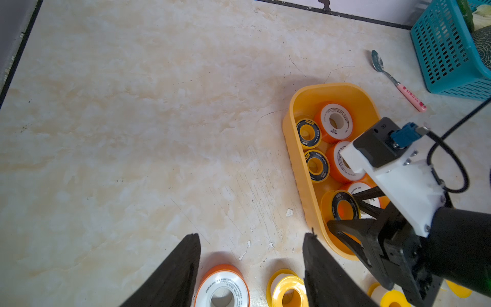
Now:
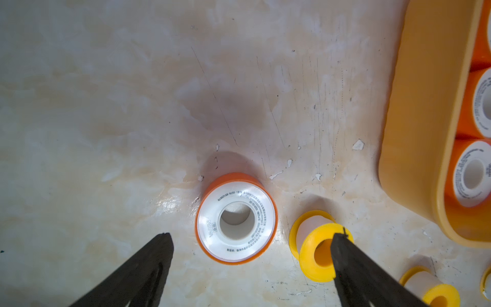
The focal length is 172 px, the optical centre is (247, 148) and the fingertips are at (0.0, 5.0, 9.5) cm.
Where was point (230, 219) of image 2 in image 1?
[220, 303]
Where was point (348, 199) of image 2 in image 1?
[298, 252]
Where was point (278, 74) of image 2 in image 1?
[224, 191]
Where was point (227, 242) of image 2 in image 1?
out of view
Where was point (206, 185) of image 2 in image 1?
[197, 284]
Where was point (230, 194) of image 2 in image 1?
[212, 284]
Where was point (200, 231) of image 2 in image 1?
out of view
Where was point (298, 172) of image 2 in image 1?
[257, 247]
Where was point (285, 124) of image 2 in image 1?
[238, 219]
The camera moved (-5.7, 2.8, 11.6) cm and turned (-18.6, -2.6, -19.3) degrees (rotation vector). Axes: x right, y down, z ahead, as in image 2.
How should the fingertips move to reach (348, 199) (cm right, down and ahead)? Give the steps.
In image 1: (298, 252)
Lens distortion: small
With the camera's turn undone = (298, 252) rotated by (18.6, 2.6, 19.3) degrees = (275, 198)
Shift in x = 275 − 348 = -73 px
Pixels from centre = 275 − 247 = 28 px
Depth = (focal length × move right − pixels from centre × move ahead) ÷ shift = (172 × (-5.7) − 28 × 11.6) ÷ (-73) = (-980.4 − 324.8) ÷ (-73) = -1305.2 ÷ (-73) = 17.9 cm
Right of the camera ≈ 10.6 cm
Down from the camera ≈ 5.0 cm
From the fingertips = (right, down, depth) − fingertips = (10.6, 5.0, 17.9) − (0.0, 5.0, 9.5) = (10.6, 0.0, 8.4) cm
Would the fingertips close on that exact spot? no
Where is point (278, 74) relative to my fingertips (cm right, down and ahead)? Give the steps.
In image 1: (224, 191)
Lens distortion: small, but non-square pixels can throw off triangulation
Estimated depth ≈ 16.2 cm
Right of the camera ≈ 2.9 cm
Down from the camera ≈ -6.5 cm
From the fingertips = (right, down, depth) − fingertips = (2.9, -6.5, 16.2) − (0.0, 5.0, 9.5) = (2.9, -11.5, 6.7) cm
Would the fingertips close on that exact spot? no
